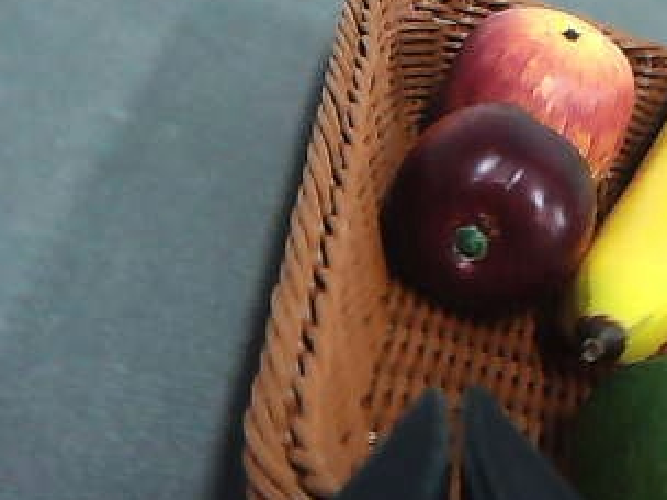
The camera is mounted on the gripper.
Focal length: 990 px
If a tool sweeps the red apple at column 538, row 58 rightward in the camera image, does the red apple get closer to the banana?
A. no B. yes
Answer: B.
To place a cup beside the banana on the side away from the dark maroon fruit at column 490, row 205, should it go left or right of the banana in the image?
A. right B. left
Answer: A.
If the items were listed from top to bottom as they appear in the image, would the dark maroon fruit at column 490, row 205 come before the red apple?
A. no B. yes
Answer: A.
